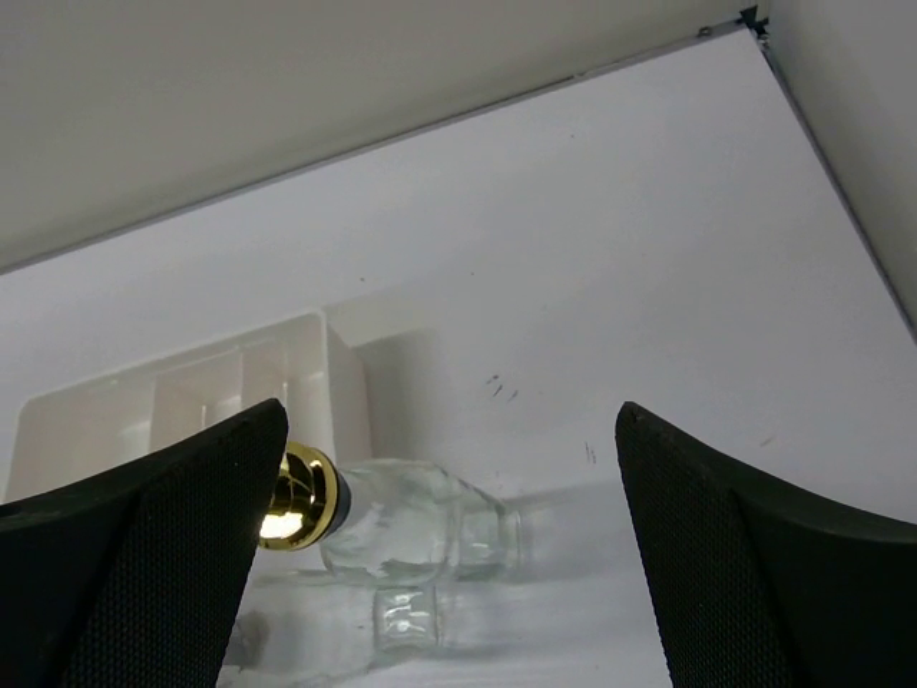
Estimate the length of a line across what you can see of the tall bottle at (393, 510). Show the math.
True size ≈ 5.8 cm
Edge pixels: (383, 584), (401, 460)
Size in pixels = √((401 − 383)² + (584 − 460)²) = 125 px
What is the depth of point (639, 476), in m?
0.127
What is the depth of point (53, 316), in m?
0.641
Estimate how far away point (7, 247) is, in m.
0.688
